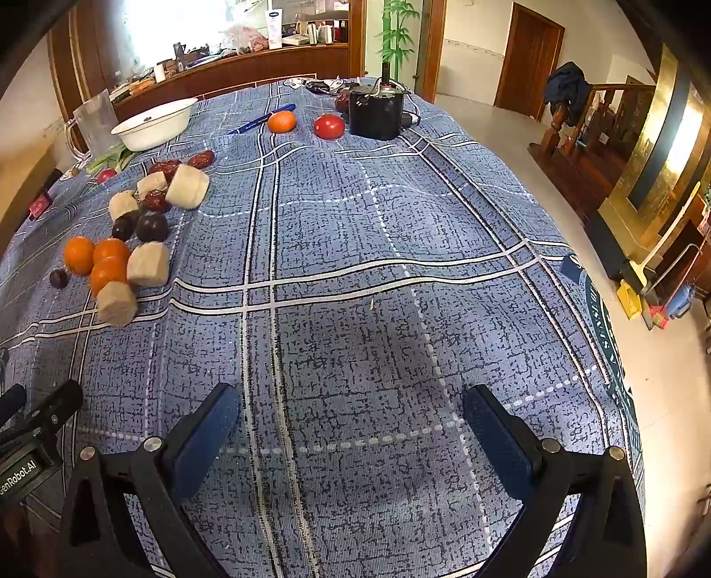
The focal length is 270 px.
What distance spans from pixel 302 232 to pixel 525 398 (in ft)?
0.497

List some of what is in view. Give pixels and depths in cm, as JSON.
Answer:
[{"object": "tomato", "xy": [329, 126], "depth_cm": 23.4}]

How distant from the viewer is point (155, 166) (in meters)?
0.204

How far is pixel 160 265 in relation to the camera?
0.138 meters

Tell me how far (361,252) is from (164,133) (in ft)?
1.238

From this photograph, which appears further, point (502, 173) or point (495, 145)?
point (495, 145)

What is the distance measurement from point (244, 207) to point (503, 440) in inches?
8.24

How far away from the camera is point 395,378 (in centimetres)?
11.6

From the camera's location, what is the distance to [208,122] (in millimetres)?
313

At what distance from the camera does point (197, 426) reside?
7.1cm

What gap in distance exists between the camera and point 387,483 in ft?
0.299

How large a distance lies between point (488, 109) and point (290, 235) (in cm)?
437.7

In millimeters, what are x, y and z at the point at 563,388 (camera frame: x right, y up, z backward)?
(97, -37, -92)

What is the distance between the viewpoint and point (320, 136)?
24.3cm

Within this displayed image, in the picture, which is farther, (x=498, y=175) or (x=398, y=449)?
(x=498, y=175)

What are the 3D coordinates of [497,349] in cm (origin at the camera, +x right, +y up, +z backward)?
(6.6, -1.9, -11.1)

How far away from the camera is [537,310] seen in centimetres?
12.0

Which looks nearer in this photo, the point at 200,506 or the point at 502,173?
the point at 200,506
